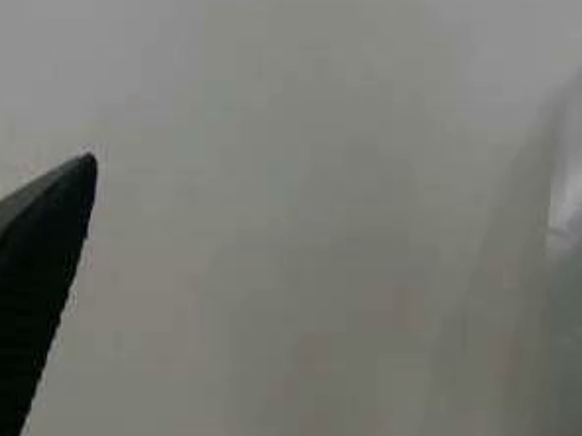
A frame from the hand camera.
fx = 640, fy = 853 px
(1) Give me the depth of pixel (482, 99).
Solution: About 418 mm.
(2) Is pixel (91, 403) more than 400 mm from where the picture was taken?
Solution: Yes.
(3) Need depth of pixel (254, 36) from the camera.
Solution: About 411 mm.
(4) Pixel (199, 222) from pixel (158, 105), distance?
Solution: About 67 mm.
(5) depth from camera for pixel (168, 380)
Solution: About 474 mm.
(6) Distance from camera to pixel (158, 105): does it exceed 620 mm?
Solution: No.
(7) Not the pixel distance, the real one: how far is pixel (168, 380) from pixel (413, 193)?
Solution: About 205 mm.
